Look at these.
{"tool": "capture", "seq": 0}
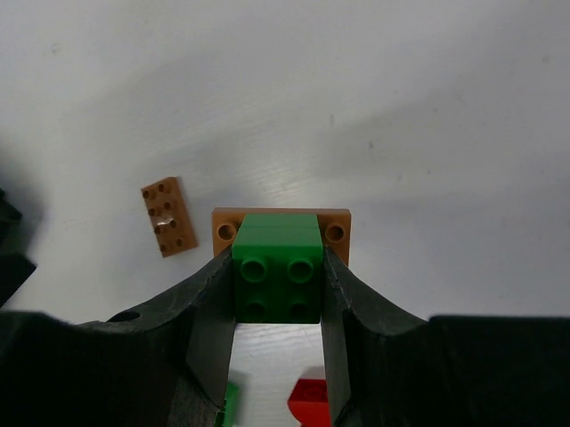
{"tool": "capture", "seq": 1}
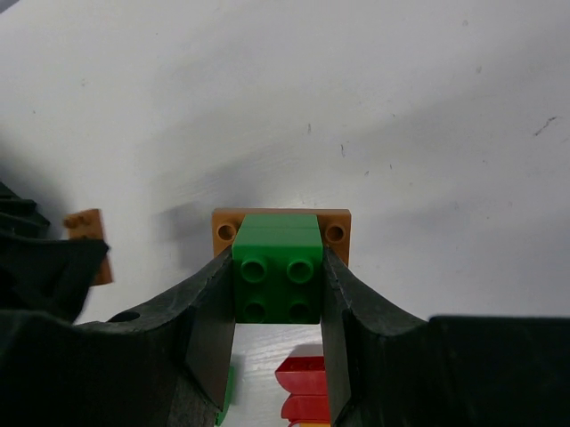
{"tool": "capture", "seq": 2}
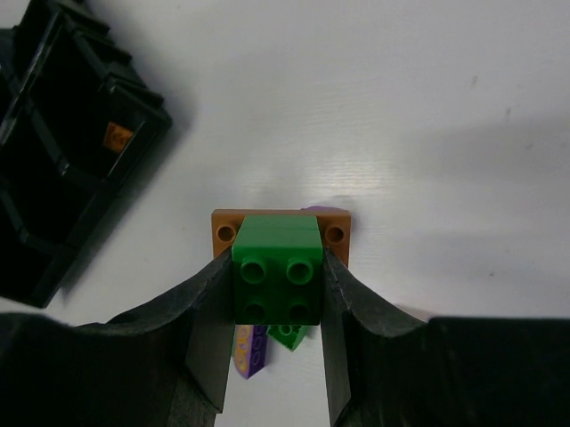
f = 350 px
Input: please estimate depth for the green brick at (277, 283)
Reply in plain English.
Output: The green brick at (277, 283) is at a depth of 0.13 metres.
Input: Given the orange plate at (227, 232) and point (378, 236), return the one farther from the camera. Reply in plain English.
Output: As for the orange plate at (227, 232) and point (378, 236), the farther away is point (378, 236).
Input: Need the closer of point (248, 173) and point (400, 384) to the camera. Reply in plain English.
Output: The nearer to the camera, of point (248, 173) and point (400, 384), is point (400, 384).
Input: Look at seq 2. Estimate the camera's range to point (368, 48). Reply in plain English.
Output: By my estimate, point (368, 48) is 0.31 metres from the camera.
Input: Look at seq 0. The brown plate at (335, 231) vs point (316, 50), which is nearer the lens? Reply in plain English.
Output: Between the brown plate at (335, 231) and point (316, 50), the one more in the foreground is the brown plate at (335, 231).
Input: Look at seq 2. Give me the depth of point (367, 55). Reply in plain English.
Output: Measured from the camera, point (367, 55) is 0.31 metres away.
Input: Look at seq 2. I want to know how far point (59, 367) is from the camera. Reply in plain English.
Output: Point (59, 367) lies at roughly 0.04 metres from the camera.
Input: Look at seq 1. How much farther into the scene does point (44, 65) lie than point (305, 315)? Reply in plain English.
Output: From the camera, point (44, 65) is more distant than point (305, 315) by 0.28 metres.
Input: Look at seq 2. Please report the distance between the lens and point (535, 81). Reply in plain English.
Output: Point (535, 81) lies at roughly 0.25 metres from the camera.
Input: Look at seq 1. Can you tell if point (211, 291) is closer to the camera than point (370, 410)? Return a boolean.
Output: False
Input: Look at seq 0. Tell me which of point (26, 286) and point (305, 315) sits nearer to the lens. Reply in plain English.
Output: Out of point (26, 286) and point (305, 315), closest to the camera is point (305, 315).
